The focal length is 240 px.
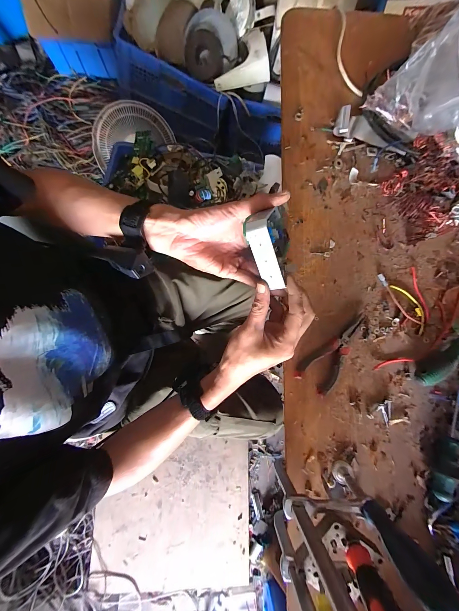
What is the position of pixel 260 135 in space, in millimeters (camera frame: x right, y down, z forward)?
(141, -778, 1075)

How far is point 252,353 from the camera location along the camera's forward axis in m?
0.283

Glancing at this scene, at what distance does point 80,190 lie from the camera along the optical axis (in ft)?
1.031

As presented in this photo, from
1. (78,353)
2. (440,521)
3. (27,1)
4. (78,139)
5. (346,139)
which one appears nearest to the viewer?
(78,353)

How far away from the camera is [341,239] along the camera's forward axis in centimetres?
43.4

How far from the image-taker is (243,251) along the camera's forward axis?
330 mm

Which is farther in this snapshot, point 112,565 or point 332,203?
point 112,565

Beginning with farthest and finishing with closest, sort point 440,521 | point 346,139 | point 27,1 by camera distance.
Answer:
point 27,1 > point 346,139 > point 440,521

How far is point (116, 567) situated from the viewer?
0.889 metres

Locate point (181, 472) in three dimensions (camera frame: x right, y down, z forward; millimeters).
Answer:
(-196, 687, 972)

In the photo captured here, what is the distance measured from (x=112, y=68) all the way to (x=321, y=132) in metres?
1.375

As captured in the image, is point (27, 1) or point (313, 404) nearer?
point (313, 404)

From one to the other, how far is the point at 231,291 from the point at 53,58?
65.12 inches

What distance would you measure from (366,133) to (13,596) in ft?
5.851

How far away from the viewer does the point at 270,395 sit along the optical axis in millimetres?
567

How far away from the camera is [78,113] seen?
121.8cm

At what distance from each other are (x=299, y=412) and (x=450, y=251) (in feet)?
1.324

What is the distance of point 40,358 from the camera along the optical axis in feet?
0.871

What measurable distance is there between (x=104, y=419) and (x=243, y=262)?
40.5 cm

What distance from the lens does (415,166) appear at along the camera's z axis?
453 millimetres

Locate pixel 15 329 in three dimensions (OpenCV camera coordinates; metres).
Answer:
(-0.204, 0.023, 0.225)

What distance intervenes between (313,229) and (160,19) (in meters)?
1.025

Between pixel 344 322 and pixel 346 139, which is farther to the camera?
pixel 346 139
